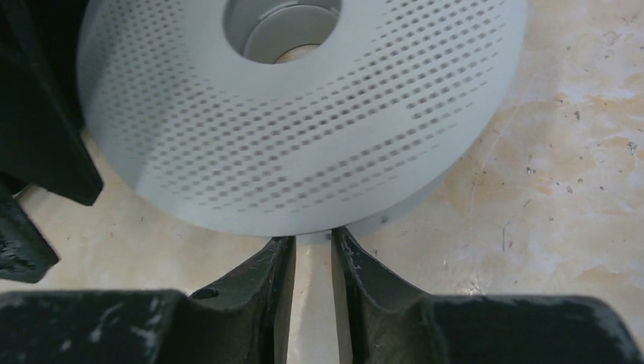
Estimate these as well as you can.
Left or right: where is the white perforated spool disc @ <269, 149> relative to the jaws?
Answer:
left
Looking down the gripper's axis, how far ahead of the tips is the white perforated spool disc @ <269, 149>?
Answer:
approximately 0.5 inches
